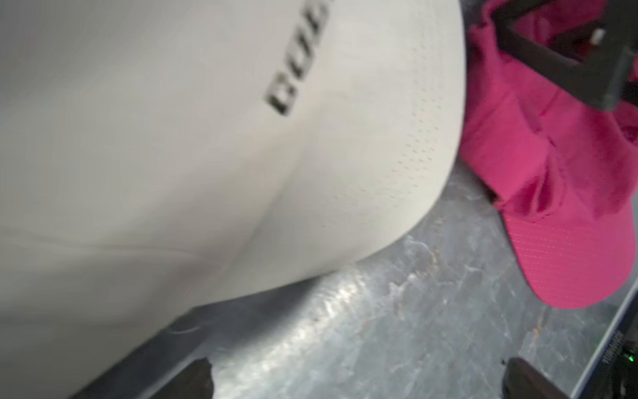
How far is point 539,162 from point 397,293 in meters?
0.110

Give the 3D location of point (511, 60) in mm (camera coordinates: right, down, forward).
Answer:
(106, -71, 153)

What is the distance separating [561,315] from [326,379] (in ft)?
0.708

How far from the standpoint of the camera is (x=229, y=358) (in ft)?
0.392

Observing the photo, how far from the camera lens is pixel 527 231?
197mm

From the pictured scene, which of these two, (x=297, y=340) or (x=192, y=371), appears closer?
(x=192, y=371)

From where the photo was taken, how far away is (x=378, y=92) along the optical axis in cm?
12.1

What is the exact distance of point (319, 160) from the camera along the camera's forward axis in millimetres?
116

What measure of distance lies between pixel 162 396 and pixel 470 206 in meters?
0.172

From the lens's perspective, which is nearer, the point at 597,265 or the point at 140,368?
the point at 140,368

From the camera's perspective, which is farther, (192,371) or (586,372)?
(586,372)

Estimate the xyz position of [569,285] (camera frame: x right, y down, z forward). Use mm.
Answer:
(210, 67, 224)

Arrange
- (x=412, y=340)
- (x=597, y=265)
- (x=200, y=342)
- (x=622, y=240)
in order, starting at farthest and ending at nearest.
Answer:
(x=622, y=240) > (x=597, y=265) > (x=412, y=340) > (x=200, y=342)

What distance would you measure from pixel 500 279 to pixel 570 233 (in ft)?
0.281

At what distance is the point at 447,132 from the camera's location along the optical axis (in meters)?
0.136

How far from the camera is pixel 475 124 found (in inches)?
6.21

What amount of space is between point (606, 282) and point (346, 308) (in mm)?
284

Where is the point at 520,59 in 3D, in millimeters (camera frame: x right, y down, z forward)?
(102, -66, 141)

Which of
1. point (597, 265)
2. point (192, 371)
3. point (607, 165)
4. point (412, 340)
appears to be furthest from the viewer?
point (597, 265)

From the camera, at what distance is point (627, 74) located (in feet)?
0.328

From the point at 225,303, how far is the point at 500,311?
180 millimetres

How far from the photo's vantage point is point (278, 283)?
0.411 ft

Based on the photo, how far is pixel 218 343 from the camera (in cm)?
11.8
